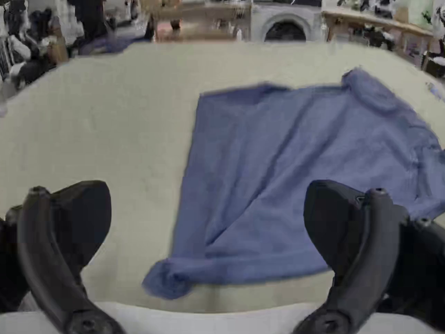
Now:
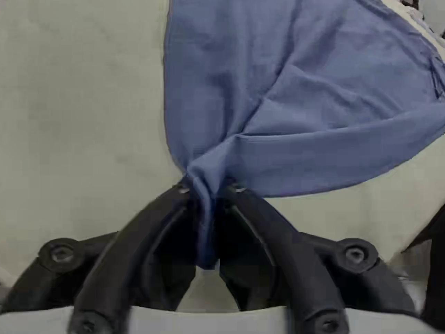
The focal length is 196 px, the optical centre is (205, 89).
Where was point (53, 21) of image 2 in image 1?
[109, 133]
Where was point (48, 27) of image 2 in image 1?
[105, 137]
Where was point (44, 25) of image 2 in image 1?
[102, 134]
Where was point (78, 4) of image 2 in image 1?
[127, 120]
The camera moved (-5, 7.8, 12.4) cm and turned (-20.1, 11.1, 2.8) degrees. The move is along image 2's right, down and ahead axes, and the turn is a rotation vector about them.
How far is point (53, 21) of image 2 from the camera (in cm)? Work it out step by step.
In image 1: (109, 133)
Lens distortion: too large to triangulate
Estimated depth ≈ 22.9 cm
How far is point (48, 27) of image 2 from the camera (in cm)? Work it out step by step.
In image 1: (105, 137)
Lens distortion: too large to triangulate
Estimated depth ≈ 21.8 cm
